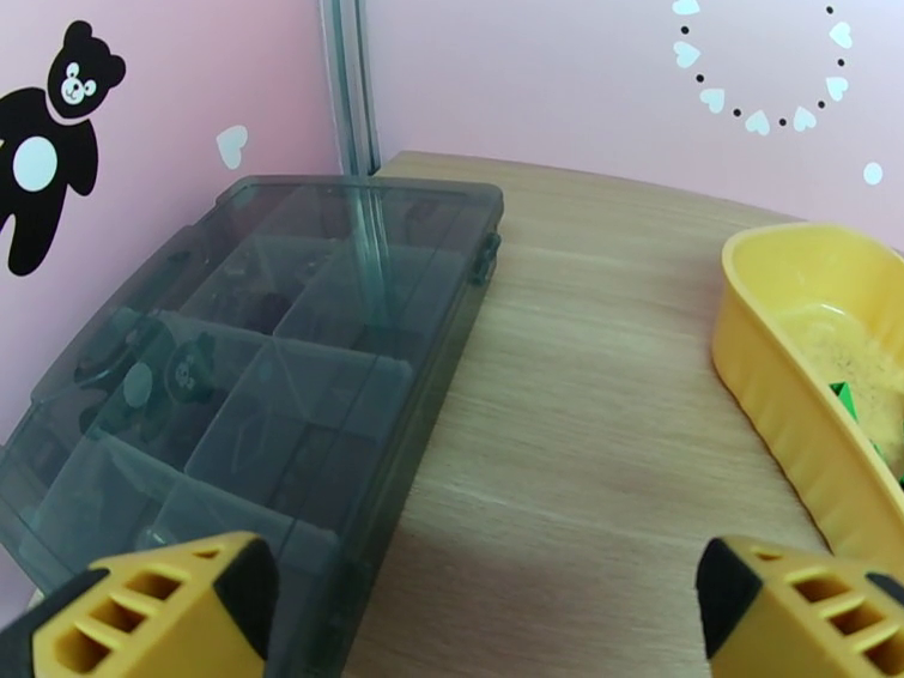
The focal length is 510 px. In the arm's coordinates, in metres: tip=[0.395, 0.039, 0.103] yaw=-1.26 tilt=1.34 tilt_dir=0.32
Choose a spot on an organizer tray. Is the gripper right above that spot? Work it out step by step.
Organizer tray: at (265, 369)
Where the gripper would land: (493, 660)
Gap right in the picture ≈ -0.090 m
Gap up in the picture ≈ 0.094 m
Picture right, in the arm's axes = (cos(yaw), sin(yaw)) = (cos(-1.26), sin(-1.26)) = (0.306, -0.952)
Picture up, in the arm's axes = (-sin(yaw), cos(yaw)) = (0.952, 0.306)
Move = gap right · picture right + gap up · picture up = -0.090 · (0.306, -0.952) + 0.094 · (0.952, 0.306) = (0.062, 0.114) m
New position = tip + move = (0.395, 0.039) + (0.062, 0.114) = (0.457, 0.153) m
Length of the move = √(0.062² + 0.114²) = 0.130 m
Lined up (within 0.02 m)? 0.130 ≥ 0.02, so no
